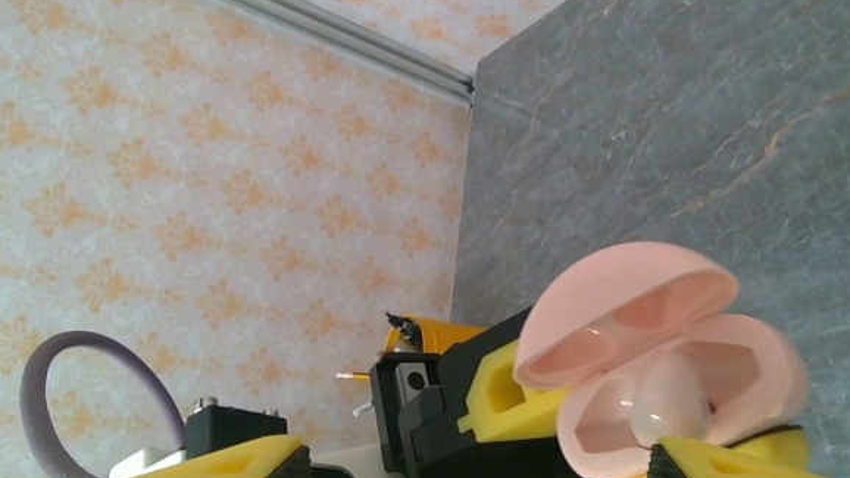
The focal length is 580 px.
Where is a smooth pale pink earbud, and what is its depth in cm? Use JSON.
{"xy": [671, 403], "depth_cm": 10.8}
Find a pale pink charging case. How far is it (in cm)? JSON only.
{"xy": [628, 330], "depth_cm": 11.3}
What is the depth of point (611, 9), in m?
0.644
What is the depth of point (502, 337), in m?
0.142
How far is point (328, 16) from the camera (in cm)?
80.2
